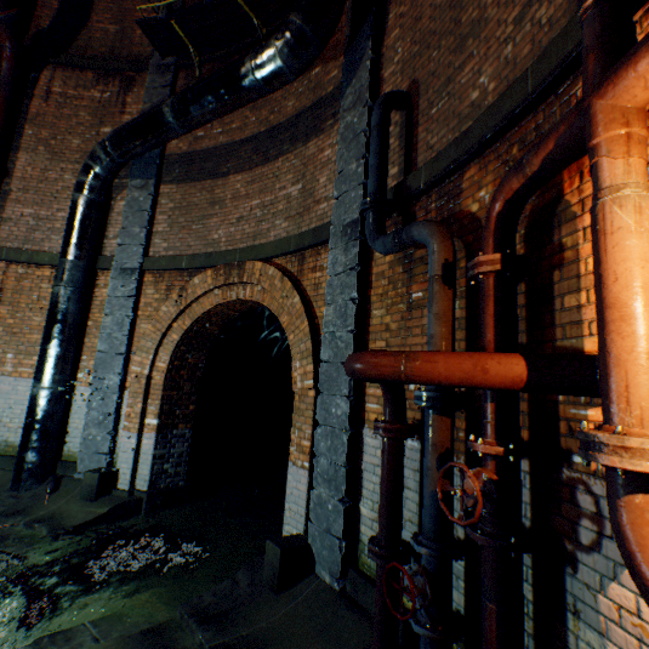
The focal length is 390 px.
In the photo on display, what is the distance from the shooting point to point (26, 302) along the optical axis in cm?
816

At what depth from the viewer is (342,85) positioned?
240 inches

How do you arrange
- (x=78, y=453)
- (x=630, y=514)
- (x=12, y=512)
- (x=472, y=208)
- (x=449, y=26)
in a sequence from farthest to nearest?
(x=78, y=453)
(x=12, y=512)
(x=449, y=26)
(x=472, y=208)
(x=630, y=514)

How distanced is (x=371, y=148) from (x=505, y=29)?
158 centimetres

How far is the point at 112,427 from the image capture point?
24.6ft

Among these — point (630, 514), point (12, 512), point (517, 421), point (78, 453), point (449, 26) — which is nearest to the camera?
point (630, 514)

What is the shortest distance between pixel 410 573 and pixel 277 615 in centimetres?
209

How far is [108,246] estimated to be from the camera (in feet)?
27.5

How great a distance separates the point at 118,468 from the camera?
7.36m

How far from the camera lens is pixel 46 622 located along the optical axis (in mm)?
4432

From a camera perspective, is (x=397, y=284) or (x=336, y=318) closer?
(x=397, y=284)

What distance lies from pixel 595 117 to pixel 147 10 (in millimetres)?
11566

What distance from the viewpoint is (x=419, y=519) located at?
3.62 m

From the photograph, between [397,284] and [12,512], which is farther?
[12,512]

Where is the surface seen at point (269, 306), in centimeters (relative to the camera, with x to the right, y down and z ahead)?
(-94, -33, 658)

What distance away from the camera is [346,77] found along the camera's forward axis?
18.6ft

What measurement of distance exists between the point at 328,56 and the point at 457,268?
17.3 ft

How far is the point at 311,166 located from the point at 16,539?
727cm

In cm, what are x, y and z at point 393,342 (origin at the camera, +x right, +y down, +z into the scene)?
(75, 19, 430)

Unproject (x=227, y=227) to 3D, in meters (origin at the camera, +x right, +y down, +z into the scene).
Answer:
(-1.93, -1.94, 7.55)

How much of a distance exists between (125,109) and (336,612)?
10567mm

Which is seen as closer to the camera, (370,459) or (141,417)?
(370,459)

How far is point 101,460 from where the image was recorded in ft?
24.3
